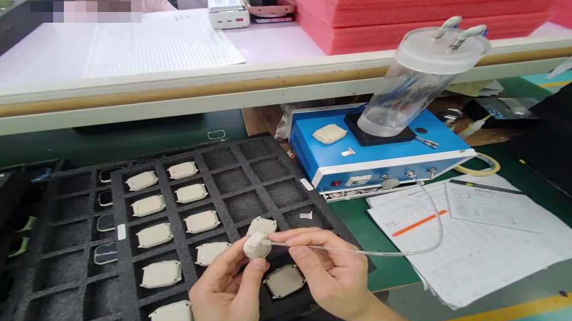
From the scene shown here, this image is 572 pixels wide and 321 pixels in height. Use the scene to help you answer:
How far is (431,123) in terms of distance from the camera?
1.256 ft

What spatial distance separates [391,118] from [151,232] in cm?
41.9

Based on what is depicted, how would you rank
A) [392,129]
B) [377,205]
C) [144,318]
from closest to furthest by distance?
[144,318] → [392,129] → [377,205]

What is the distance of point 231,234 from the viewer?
0.28 metres

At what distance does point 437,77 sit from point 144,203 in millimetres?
446

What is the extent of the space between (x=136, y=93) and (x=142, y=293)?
1.095ft

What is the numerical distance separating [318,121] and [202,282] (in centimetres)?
34.8

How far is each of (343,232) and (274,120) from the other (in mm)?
396

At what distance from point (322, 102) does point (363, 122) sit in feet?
0.48

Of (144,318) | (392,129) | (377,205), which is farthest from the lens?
(377,205)

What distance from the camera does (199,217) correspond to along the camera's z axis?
0.30m

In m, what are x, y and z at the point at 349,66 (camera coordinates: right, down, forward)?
(0.080, -0.157, 0.285)

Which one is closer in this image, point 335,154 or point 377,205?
point 335,154

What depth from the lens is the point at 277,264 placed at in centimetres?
26.2

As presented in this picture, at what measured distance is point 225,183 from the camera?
0.36 m

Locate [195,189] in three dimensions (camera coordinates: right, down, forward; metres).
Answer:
(-0.155, 0.066, 0.336)

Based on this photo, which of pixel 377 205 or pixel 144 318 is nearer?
pixel 144 318

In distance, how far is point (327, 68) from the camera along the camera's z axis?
28.2cm

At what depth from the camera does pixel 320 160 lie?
0.32m

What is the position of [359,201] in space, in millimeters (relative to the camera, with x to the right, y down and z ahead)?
(143, 107, 403)

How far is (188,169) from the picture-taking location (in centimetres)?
36.3

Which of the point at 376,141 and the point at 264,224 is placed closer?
the point at 264,224

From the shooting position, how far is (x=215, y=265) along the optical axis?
0.638 ft
